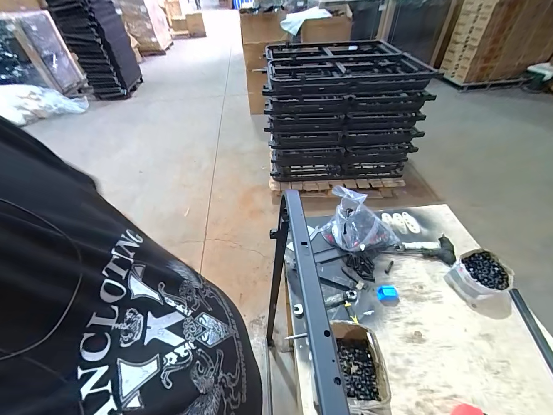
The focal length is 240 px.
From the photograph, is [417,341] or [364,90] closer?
[417,341]

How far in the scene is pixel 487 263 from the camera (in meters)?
0.672

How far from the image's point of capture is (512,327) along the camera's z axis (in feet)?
2.028

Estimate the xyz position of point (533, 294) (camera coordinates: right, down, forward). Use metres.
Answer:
(1.954, 0.663, 1.839)

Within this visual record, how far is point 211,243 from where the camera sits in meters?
1.812

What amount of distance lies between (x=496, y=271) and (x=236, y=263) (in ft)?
4.458

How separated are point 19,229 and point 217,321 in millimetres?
210

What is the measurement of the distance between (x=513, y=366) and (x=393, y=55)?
2.297 metres

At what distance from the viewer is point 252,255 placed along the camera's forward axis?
5.554ft

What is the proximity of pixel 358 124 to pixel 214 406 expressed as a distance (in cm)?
183.0

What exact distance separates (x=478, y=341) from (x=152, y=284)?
0.760 meters

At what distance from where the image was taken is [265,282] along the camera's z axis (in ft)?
5.009

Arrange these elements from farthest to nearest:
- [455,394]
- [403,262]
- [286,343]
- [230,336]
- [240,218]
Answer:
1. [240,218]
2. [286,343]
3. [403,262]
4. [455,394]
5. [230,336]

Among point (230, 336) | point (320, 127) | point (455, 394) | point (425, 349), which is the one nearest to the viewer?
point (230, 336)

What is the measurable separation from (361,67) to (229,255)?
1.915m

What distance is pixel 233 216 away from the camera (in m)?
2.072

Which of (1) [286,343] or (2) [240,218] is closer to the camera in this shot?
(1) [286,343]

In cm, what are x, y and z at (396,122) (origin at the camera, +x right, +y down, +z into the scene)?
(88.2, -62.0, 177.2)

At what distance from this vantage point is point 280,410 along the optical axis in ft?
3.623

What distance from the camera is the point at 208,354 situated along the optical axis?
10.14 inches

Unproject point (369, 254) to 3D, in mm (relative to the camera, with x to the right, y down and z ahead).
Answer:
(298, 151, 771)

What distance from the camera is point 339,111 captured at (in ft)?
5.540
